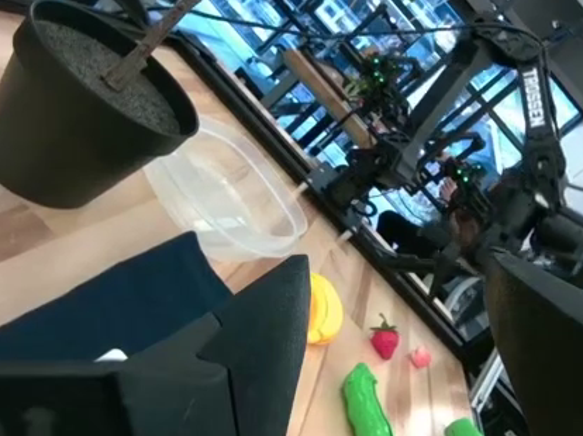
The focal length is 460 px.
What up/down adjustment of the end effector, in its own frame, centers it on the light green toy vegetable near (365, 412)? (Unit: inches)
Down by 10.4 inches
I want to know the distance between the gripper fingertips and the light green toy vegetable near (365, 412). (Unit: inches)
Roughly 13.3 inches
